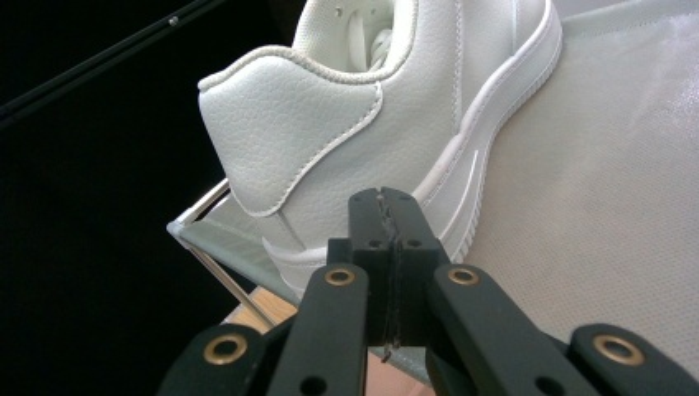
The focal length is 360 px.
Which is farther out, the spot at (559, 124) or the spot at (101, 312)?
the spot at (101, 312)

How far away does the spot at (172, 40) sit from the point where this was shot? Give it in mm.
around 1018 millimeters

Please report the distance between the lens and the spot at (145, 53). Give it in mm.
around 983 millimeters

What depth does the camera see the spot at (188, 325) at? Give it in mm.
around 1251 millimeters

